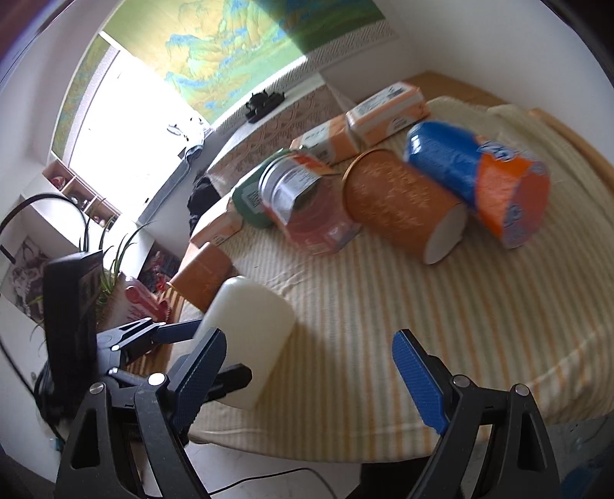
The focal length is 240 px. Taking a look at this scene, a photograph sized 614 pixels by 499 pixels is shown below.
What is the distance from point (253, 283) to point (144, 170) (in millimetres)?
2929

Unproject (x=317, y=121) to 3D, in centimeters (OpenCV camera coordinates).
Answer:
(4.2, -60.4, 86.0)

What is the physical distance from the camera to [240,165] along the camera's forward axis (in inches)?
40.67

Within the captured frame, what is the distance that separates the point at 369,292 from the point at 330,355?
6.0cm

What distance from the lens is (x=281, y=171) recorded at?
0.219 metres

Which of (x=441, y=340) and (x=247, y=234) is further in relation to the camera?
(x=247, y=234)

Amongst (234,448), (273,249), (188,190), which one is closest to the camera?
(234,448)

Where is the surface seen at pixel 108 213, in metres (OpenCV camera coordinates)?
(-2.207, -0.581, 1.878)

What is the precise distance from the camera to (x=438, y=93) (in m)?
0.847

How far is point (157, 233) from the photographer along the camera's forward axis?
2278mm

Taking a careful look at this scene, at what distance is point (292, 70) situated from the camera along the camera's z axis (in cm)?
115.0

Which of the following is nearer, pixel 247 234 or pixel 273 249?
pixel 273 249

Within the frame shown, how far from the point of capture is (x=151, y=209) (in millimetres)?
2014

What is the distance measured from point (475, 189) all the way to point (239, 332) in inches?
7.84

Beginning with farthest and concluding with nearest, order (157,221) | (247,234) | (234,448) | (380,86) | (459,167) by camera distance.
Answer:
1. (157,221)
2. (380,86)
3. (247,234)
4. (234,448)
5. (459,167)

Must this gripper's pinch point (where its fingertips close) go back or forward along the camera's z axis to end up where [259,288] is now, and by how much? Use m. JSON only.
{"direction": "forward", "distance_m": 0.060}

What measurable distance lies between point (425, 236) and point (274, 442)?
19.8 centimetres

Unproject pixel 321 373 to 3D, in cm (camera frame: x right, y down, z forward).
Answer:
(1.1, 8.5, 17.5)

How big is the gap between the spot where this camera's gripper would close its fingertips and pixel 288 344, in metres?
0.091

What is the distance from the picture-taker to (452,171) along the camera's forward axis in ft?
0.443

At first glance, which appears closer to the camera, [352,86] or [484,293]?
[484,293]

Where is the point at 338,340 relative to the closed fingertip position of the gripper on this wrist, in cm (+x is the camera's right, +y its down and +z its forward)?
(2.3, 2.4, 5.4)

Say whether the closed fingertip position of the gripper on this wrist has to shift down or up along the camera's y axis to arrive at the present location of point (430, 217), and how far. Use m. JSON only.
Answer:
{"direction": "up", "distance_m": 0.066}

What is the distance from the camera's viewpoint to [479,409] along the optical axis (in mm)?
49

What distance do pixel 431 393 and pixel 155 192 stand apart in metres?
2.475

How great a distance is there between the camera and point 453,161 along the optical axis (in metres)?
0.132

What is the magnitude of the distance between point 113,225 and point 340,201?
2755mm
